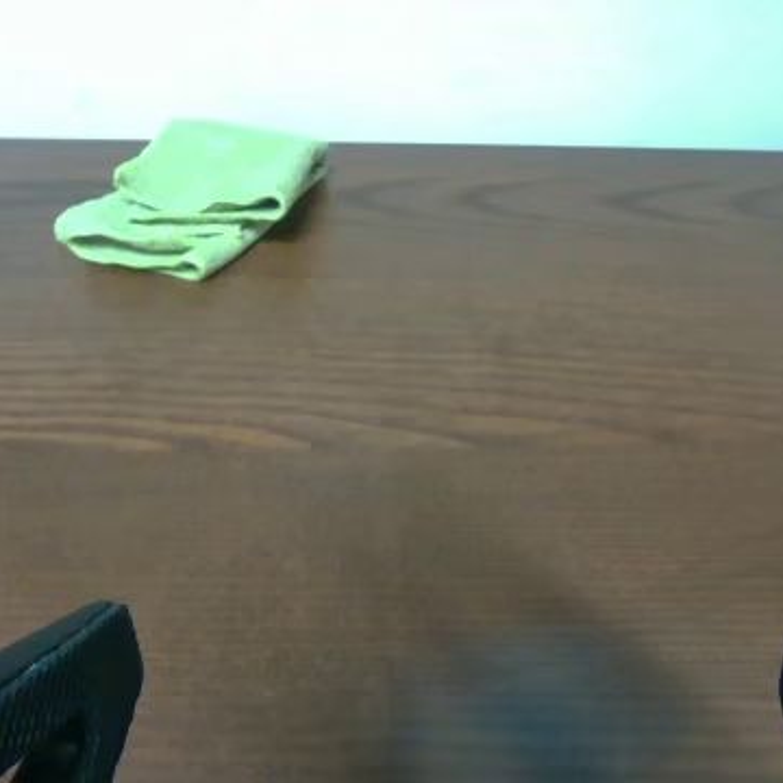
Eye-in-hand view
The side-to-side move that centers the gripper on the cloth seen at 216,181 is 15.4 centimeters to the left.
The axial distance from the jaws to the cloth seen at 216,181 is 39.6 centimeters.
